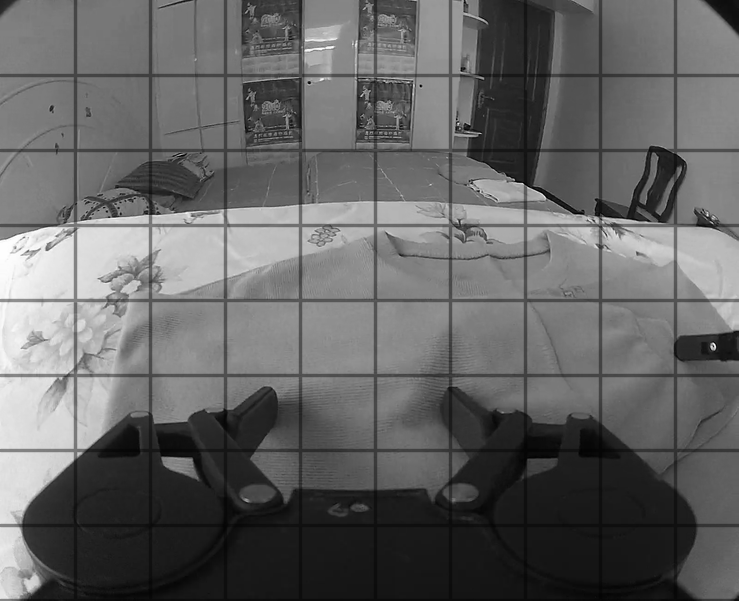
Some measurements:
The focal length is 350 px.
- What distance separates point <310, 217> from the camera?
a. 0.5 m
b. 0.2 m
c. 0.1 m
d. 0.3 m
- d
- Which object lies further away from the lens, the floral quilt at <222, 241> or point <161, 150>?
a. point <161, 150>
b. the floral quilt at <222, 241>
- a
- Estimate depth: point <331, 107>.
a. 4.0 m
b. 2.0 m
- b
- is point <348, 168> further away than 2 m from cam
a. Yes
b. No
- b
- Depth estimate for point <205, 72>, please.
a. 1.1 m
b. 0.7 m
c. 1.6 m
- c
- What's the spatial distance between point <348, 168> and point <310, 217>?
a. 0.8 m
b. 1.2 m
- b
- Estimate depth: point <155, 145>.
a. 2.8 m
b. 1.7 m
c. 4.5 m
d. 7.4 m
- b
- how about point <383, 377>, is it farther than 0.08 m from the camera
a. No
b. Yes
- b
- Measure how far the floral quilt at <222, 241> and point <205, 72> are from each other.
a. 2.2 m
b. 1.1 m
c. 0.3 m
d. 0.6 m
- a
